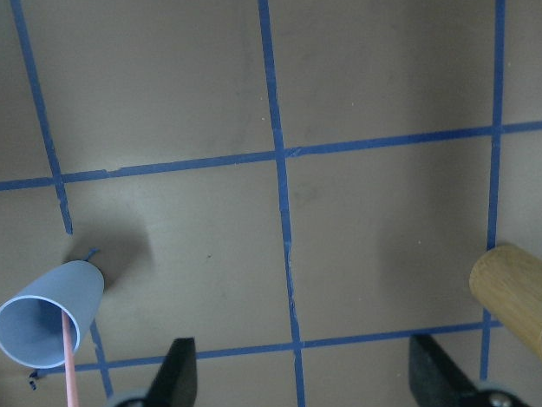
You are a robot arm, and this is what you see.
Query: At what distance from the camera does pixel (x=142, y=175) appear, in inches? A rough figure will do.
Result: 18 inches
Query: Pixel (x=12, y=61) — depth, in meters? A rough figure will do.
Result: 0.41 meters
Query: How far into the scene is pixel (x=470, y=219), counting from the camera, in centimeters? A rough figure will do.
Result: 47 centimeters
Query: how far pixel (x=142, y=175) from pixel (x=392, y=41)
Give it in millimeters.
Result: 300 millimeters
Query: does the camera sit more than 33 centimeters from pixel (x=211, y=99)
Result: Yes
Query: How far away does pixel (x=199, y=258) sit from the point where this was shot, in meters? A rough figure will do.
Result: 0.47 meters
